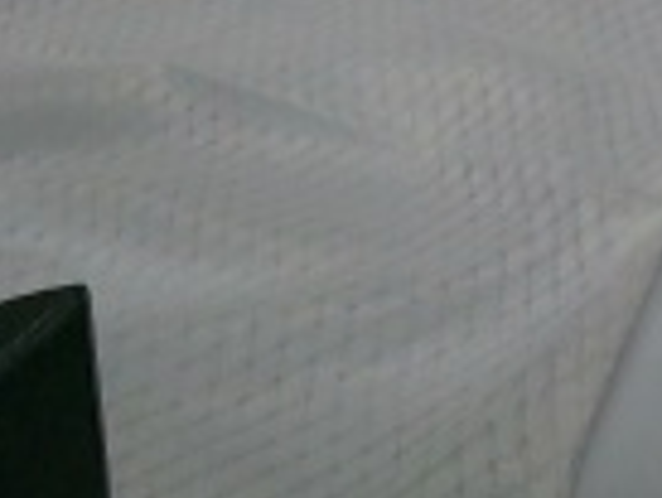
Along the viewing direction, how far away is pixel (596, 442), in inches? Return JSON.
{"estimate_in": 7.4}
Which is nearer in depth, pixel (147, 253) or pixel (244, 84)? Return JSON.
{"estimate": "pixel (147, 253)"}
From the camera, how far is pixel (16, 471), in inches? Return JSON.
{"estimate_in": 3.2}
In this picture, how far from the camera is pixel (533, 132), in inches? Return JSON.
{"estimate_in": 9.9}
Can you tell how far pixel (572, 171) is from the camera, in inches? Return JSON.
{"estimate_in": 9.5}
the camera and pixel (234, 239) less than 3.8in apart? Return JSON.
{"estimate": false}
